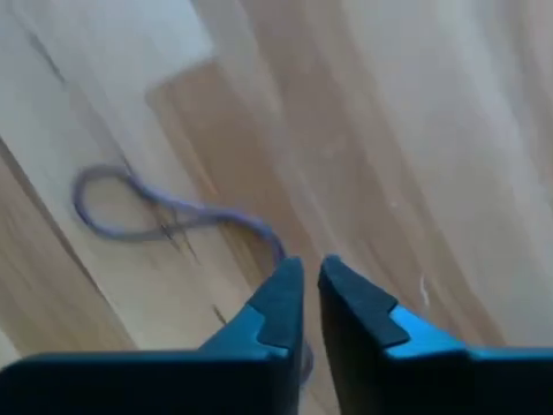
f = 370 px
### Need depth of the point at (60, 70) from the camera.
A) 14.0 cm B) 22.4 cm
A

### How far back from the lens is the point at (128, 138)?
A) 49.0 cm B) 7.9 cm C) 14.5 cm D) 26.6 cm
C

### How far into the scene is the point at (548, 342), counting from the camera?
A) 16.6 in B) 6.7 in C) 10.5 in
B

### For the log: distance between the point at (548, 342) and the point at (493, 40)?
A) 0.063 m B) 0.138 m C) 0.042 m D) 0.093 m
B

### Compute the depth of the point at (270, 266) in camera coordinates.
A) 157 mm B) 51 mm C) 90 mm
A

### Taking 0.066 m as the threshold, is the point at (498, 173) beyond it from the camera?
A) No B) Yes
B

